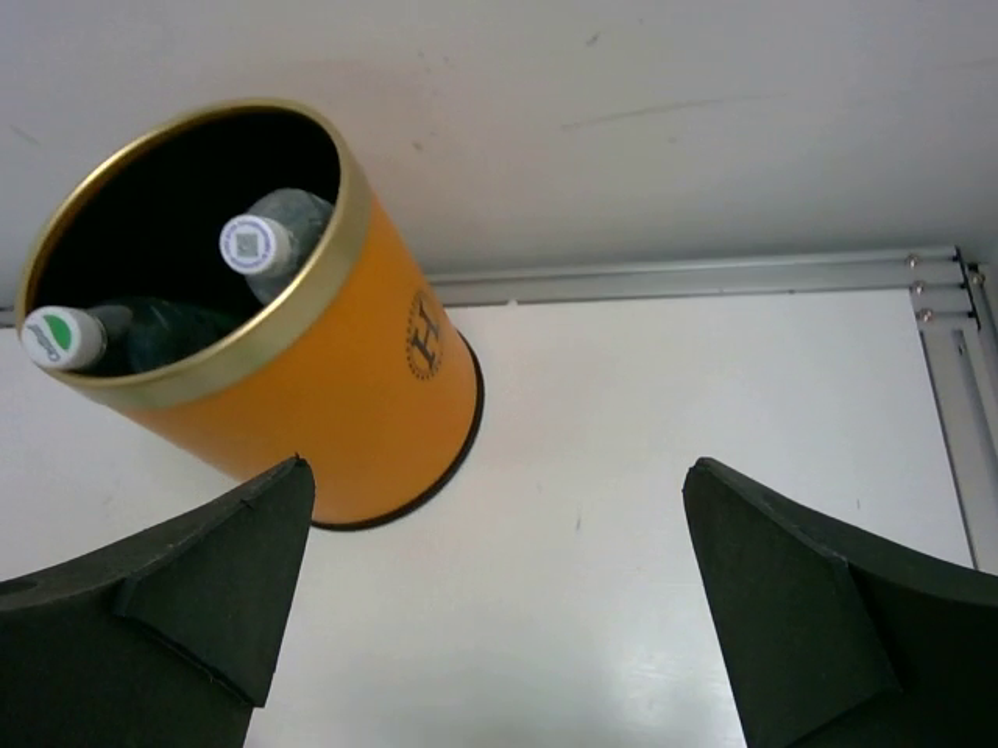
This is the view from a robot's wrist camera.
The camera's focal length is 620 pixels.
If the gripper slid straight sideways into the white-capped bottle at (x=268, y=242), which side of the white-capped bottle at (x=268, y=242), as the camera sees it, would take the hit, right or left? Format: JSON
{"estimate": "right"}

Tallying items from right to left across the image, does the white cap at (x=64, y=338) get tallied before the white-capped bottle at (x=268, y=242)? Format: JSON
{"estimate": "no"}

